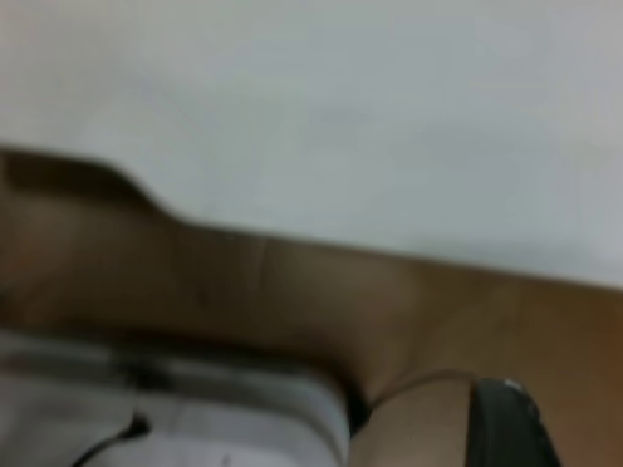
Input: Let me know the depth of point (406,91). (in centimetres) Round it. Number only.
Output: 41
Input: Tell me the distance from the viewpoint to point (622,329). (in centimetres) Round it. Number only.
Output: 87
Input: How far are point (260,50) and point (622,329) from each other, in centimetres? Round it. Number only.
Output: 63
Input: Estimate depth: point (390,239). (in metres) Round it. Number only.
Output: 0.41
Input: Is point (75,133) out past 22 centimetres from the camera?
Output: Yes
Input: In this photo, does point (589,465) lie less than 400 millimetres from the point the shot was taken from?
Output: No
